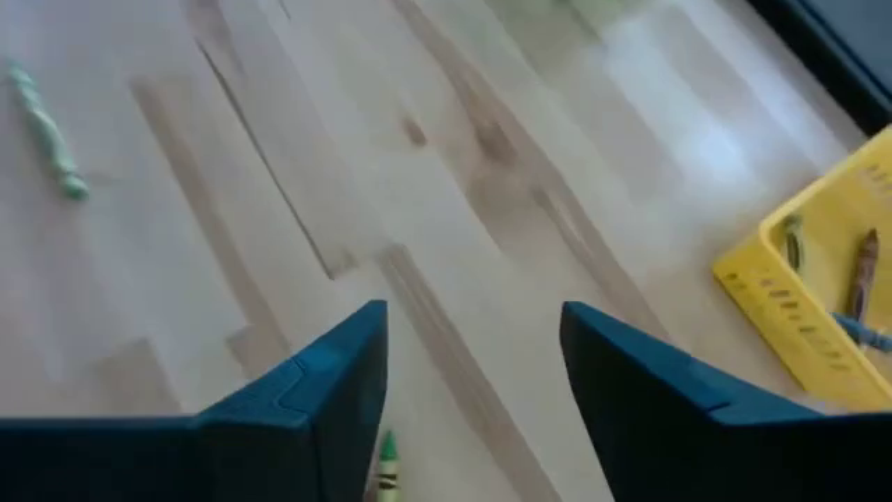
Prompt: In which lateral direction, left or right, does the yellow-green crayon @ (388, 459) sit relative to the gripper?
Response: left

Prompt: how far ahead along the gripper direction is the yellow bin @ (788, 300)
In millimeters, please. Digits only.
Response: 101

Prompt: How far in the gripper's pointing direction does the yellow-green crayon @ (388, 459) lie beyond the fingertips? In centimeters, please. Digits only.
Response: 6.8

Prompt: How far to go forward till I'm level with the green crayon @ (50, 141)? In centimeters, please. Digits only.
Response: 14.6

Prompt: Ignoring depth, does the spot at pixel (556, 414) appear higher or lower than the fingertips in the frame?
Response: Lower

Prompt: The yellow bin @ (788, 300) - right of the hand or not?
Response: Yes

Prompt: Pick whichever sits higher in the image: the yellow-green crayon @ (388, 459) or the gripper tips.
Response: The gripper tips

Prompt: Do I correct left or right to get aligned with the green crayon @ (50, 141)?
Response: left

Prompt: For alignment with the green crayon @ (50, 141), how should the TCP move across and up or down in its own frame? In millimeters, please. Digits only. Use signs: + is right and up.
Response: [-218, 25]

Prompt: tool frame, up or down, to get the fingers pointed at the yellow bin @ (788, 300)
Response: down

